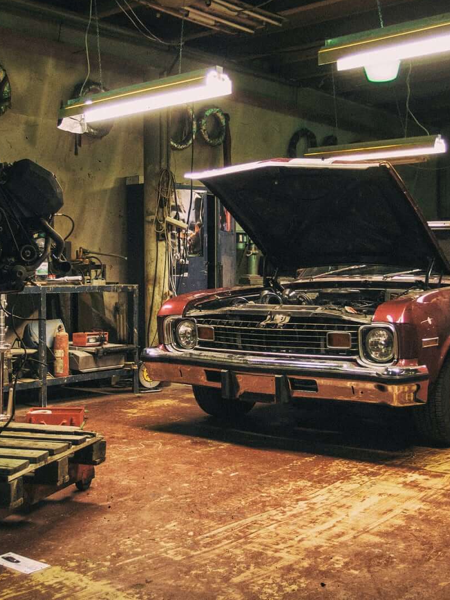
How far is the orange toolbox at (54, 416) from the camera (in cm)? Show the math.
Edge pixels: (24, 416), (85, 416)
Real size: about 39.5 cm
Apparent size = 85 - 24 = 61 px
Focal length: about 730 px
Distance from the camera = focal length * real size / apparent size = 730 * 39.5 / 61 = 472.7 cm
